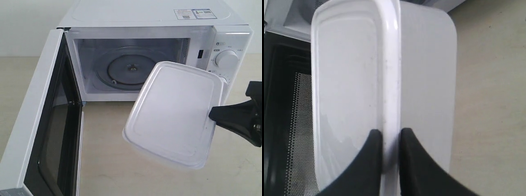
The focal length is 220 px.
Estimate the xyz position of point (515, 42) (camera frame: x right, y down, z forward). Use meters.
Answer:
(0.148, -0.069, 0.274)

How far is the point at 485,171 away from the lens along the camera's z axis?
285 mm

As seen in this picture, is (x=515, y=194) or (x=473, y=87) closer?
(x=515, y=194)

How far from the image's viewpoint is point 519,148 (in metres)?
0.26

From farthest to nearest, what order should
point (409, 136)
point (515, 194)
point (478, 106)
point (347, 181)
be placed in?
point (478, 106), point (515, 194), point (409, 136), point (347, 181)

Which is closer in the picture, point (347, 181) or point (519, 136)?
point (347, 181)

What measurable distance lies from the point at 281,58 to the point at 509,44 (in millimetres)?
371

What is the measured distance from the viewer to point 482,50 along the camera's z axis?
0.31 m

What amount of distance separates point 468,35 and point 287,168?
14.01 inches

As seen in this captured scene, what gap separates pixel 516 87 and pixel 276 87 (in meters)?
0.37

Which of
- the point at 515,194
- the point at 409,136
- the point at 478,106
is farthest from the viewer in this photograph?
the point at 478,106

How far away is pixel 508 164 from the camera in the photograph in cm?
26.3

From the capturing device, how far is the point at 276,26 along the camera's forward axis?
0.39 m

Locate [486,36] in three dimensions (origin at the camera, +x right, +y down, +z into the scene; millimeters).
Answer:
(128, -87, 309)

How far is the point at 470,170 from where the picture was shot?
304 mm

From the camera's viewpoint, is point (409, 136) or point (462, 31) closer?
point (409, 136)

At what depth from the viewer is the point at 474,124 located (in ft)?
1.01

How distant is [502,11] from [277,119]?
38.0 centimetres

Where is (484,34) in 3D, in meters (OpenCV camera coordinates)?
(0.126, -0.090, 0.312)

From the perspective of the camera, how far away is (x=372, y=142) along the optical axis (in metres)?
0.10

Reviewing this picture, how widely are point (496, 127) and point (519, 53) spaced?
9.5cm

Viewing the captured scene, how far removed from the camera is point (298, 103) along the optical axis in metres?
0.40

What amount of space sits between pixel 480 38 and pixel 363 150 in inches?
11.17
